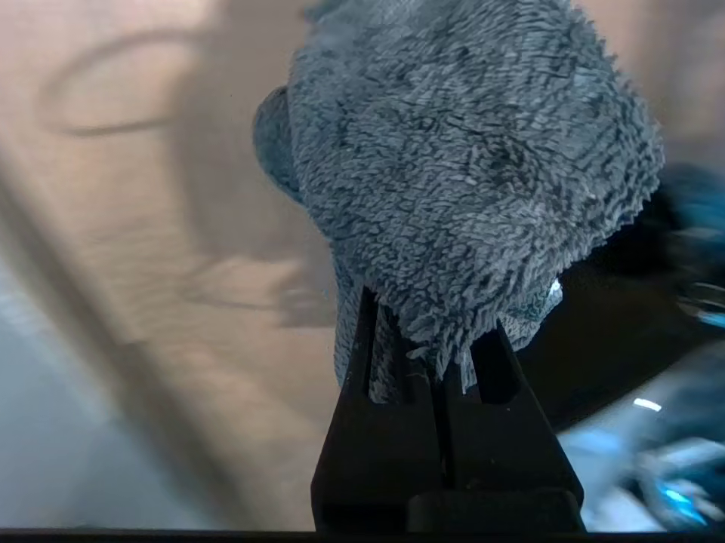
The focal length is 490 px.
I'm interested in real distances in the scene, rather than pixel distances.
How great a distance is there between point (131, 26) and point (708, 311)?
0.466m

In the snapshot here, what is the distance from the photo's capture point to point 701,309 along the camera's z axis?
347 millimetres

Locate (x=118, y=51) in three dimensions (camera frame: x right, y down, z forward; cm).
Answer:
(-18.1, -16.4, 37.4)

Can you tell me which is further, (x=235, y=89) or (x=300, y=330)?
(x=300, y=330)

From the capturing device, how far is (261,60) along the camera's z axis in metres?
0.396

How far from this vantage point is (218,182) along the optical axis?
0.452m

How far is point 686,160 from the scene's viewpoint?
530mm

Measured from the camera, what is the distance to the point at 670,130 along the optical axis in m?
0.502

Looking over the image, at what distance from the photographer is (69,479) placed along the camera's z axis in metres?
0.424

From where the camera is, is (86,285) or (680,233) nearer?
(680,233)

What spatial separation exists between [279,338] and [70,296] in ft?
0.710

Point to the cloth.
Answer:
(467, 165)

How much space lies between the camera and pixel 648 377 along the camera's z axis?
33.3 centimetres

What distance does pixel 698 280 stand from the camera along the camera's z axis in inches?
14.62

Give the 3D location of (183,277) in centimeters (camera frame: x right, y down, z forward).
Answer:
(-18.1, 0.6, 50.5)

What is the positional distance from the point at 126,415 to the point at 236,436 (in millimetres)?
182

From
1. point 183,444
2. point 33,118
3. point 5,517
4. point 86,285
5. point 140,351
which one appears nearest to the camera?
point 5,517

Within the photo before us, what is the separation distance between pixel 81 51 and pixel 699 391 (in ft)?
1.702
